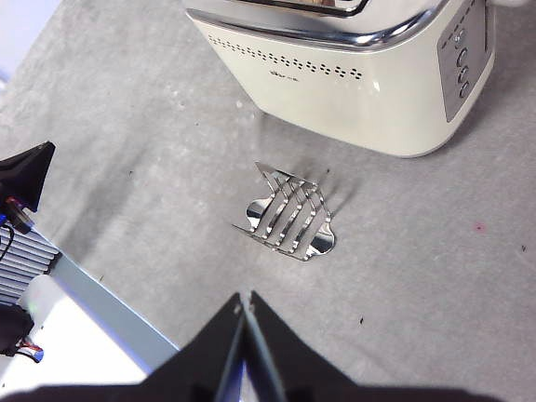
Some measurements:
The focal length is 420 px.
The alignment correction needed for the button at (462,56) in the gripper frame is 6.5 inches to the right and 2.9 inches up.
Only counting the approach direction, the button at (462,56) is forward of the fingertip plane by 9.5 inches.
